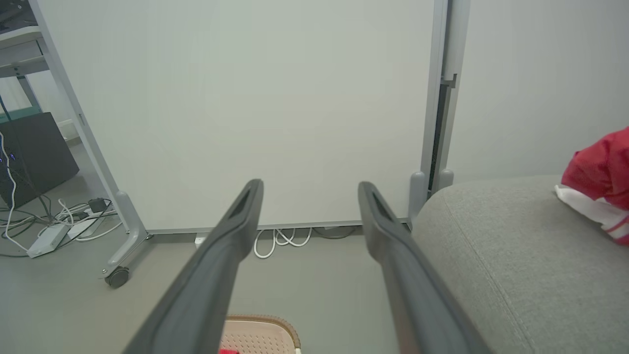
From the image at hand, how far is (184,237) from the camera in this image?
0.921 metres

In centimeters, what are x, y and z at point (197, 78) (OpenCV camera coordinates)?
(-29.4, -24.7, 60.9)

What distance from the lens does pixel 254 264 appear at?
76.3cm

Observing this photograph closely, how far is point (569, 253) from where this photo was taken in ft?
0.795

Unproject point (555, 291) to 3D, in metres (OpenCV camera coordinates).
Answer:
(0.233, 0.111, 0.216)

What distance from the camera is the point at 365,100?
610 millimetres

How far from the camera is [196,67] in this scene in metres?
0.596

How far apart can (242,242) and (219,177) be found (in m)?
0.701

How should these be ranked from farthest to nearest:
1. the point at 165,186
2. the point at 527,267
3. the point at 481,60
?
the point at 165,186 > the point at 481,60 > the point at 527,267

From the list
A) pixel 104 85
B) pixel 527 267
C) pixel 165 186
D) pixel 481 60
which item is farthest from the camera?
pixel 165 186

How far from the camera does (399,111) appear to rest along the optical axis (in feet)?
2.027

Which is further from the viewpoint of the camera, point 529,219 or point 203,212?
point 203,212

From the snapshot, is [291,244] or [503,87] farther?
[291,244]

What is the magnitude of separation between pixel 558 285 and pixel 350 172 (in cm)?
51.5

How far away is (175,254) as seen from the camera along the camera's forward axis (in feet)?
2.754

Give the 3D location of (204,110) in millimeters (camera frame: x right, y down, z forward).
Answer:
(-293, -174, 645)

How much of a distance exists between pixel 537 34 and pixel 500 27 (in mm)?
91

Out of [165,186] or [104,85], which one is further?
[165,186]

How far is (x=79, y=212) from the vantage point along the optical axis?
3.614 feet

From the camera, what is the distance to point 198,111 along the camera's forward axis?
648 mm

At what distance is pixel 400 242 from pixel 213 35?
0.658 m

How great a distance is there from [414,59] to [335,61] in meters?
0.187

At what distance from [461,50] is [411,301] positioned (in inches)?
26.28
